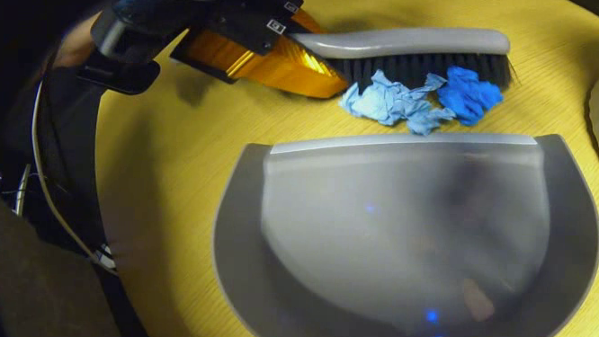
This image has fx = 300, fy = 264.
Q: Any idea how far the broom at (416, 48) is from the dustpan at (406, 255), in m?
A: 0.152 meters
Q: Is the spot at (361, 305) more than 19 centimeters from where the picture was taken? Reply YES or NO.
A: NO
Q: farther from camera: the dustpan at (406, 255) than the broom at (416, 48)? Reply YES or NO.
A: NO
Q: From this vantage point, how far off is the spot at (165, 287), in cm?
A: 20.8 centimeters
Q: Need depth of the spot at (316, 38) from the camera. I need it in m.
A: 0.181 meters
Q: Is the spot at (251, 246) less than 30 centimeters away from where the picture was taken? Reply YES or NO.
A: YES
